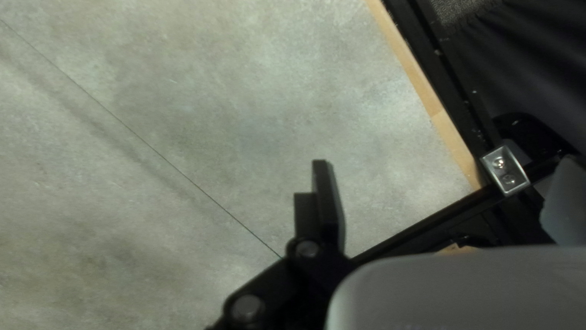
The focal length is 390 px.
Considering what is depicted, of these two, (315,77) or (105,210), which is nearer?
(315,77)

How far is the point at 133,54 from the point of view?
0.759 ft

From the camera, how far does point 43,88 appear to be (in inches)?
9.49

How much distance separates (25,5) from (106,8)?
0.043 metres

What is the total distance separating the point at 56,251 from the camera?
12.57 inches

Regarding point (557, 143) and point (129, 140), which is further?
point (557, 143)

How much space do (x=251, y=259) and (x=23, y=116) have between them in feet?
0.635

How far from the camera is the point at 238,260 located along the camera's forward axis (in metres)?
0.333

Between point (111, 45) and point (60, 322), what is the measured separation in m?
0.284

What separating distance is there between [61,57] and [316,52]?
14.9 centimetres

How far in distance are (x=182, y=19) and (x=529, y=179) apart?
25.5 cm

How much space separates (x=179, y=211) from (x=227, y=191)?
0.042m

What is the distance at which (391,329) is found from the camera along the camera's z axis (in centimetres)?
6.8

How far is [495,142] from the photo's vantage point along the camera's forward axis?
0.275m

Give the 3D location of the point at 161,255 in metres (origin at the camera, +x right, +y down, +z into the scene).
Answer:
(-0.109, 0.075, 0.327)

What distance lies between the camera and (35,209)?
0.963 feet

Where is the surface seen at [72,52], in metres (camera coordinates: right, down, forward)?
(-0.128, -0.065, 0.230)

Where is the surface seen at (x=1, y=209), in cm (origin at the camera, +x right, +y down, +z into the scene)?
(-21.5, 3.3, 29.3)

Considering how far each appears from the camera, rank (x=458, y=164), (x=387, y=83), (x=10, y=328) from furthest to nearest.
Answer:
(x=10, y=328)
(x=458, y=164)
(x=387, y=83)

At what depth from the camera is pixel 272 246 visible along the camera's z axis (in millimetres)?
325

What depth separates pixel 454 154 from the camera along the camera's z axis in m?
0.280

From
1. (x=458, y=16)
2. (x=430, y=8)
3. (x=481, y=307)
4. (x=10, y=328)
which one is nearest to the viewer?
(x=481, y=307)

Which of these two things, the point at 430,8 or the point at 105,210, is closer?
the point at 430,8
